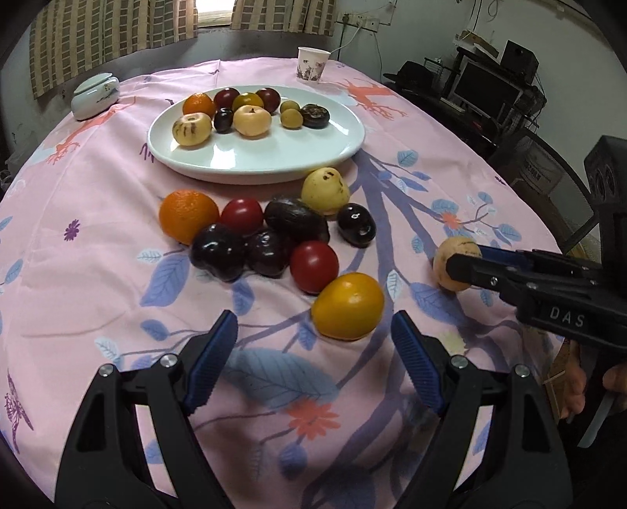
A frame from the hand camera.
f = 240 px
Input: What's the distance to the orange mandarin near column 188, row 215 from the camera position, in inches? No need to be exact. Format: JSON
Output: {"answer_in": 5}
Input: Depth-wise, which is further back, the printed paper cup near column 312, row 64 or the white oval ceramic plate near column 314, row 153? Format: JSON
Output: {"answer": "printed paper cup"}
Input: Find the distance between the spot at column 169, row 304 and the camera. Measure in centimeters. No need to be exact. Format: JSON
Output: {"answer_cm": 13}
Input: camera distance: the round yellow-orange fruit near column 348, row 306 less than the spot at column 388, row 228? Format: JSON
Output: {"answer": true}
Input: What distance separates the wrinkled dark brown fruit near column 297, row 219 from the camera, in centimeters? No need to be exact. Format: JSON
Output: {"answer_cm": 15}
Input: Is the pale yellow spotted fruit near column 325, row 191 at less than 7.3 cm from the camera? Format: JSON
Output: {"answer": false}
